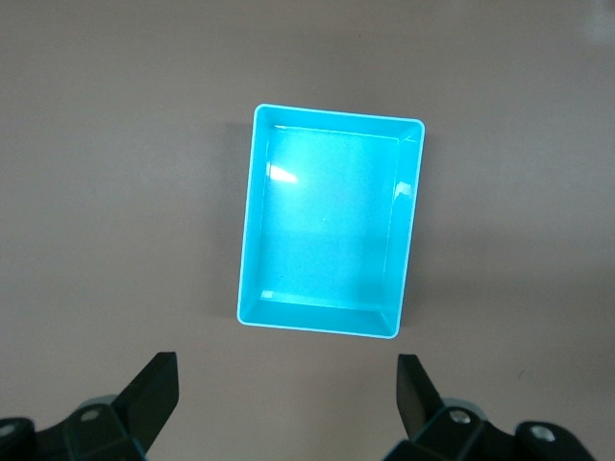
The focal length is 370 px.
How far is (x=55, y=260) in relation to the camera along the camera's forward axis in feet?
2.10

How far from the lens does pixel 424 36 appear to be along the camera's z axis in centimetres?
60.8

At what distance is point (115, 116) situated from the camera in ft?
2.03

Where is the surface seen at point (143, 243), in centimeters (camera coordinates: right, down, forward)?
(-28.7, 1.5, 63.9)

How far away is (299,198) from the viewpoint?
63.4 cm

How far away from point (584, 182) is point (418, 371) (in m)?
0.68

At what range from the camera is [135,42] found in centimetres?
60.6

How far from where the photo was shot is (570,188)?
2.083 feet

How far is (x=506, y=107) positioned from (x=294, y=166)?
1.215ft

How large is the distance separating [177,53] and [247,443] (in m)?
0.69

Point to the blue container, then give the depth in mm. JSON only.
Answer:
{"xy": [328, 226], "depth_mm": 639}

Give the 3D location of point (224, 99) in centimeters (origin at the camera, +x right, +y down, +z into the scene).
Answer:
(-14.3, -22.5, 61.6)

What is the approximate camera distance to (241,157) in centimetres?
62.6

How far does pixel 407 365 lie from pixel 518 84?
644 mm

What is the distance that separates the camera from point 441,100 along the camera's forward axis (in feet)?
2.03

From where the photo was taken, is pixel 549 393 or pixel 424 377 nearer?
pixel 424 377

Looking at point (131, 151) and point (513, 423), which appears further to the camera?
point (513, 423)

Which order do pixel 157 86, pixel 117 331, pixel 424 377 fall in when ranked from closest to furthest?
pixel 424 377 → pixel 157 86 → pixel 117 331
